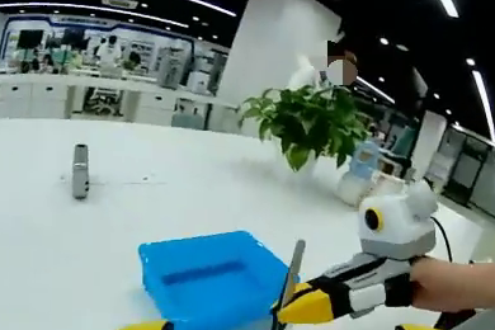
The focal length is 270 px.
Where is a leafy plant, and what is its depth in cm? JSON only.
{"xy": [311, 121], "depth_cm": 69.6}
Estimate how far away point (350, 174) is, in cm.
82.9
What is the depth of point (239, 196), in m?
0.632
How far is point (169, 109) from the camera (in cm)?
247.4
